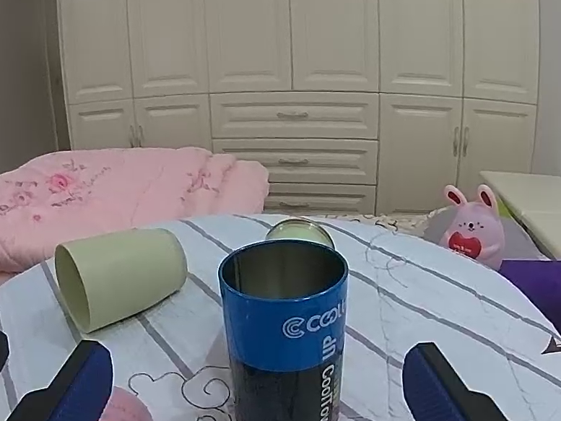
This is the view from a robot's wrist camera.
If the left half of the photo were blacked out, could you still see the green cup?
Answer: No.
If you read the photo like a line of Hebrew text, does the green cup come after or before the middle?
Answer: After.
